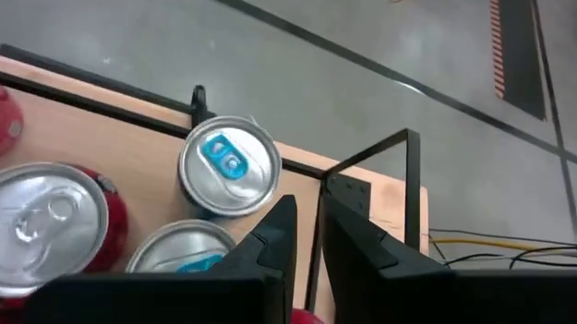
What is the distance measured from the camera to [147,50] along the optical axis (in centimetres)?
116.4

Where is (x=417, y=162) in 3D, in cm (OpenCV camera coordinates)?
(8.4, 0.0, 19.5)

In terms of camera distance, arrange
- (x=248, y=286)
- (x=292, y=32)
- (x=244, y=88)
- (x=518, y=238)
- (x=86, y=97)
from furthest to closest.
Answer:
(x=518, y=238)
(x=292, y=32)
(x=244, y=88)
(x=86, y=97)
(x=248, y=286)

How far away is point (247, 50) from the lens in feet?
4.446

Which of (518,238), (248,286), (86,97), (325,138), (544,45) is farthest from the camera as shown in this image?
(544,45)

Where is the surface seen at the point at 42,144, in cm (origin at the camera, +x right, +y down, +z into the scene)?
(-19.7, -1.4, 23.6)

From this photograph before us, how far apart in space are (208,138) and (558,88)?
3.132 m

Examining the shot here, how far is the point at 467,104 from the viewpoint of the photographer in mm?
1896

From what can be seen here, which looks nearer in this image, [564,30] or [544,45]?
[544,45]

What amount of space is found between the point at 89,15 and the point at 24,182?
52.08 inches

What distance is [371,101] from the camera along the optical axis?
1.570 metres

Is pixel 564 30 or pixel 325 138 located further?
pixel 564 30

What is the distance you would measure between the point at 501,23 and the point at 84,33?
283.6 cm

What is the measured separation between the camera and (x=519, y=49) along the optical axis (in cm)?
232.4

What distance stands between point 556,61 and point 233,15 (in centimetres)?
270.2

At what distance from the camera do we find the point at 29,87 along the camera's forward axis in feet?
0.844

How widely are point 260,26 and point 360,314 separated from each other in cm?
152.8

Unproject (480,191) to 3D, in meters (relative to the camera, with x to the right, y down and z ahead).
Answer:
(1.086, 0.167, 1.688)

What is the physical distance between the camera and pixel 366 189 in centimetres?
35.8

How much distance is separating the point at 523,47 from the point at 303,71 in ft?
6.790

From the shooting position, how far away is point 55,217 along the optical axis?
12.4cm

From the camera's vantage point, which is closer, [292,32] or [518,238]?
[292,32]

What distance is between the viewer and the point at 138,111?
0.967 feet
